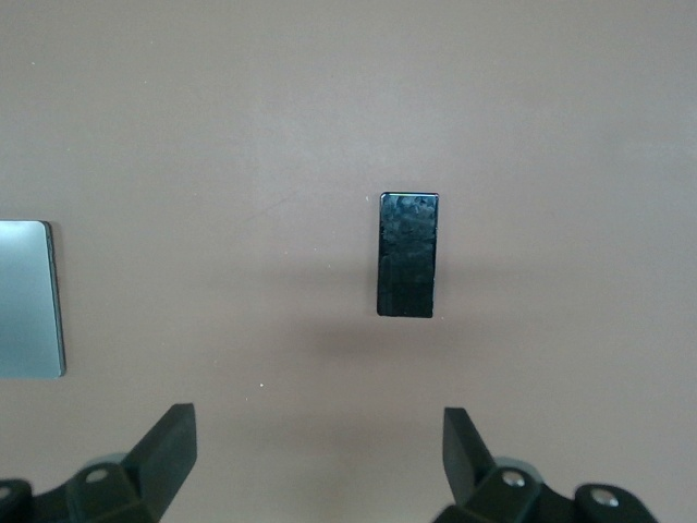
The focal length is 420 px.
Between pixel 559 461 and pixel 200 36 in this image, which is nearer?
pixel 200 36

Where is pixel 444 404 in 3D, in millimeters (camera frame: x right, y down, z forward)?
(125, 189, 562)

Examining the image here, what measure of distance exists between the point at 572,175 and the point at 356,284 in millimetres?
300

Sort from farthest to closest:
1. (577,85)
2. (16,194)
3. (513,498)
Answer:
(16,194) > (577,85) > (513,498)

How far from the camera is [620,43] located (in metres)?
0.50

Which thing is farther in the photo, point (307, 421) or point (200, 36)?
point (307, 421)

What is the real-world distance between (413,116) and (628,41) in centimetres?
26.7

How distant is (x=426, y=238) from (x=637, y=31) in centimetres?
34.6

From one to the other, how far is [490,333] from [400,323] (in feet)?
0.39

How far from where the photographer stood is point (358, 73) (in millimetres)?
509

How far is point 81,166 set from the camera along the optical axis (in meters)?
0.53

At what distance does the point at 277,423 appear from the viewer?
0.57 metres

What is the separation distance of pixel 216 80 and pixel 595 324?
0.57 meters

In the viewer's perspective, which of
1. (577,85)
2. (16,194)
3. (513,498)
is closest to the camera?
(513,498)

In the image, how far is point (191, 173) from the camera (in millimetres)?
530

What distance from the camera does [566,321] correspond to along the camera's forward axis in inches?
21.37

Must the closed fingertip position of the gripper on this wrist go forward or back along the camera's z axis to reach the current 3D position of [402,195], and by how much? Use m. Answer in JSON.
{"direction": "forward", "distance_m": 0.359}

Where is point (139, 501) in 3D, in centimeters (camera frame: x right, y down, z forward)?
(-5.4, 6.1, 10.7)

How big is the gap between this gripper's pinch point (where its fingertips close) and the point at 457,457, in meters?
0.06

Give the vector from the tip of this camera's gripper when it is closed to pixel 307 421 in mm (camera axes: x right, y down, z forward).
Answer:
(-48, 155, 407)

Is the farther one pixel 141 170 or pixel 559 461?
pixel 559 461

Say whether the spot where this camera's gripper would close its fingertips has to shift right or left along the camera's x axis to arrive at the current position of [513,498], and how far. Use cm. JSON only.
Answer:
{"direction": "right", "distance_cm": 4.9}

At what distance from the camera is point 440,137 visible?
0.52 m

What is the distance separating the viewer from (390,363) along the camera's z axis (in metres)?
0.56

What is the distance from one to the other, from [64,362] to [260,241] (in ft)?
1.05

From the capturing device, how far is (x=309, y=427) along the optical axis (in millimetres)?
572

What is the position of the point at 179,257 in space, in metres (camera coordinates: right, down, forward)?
(-0.223, -0.007, 0.545)
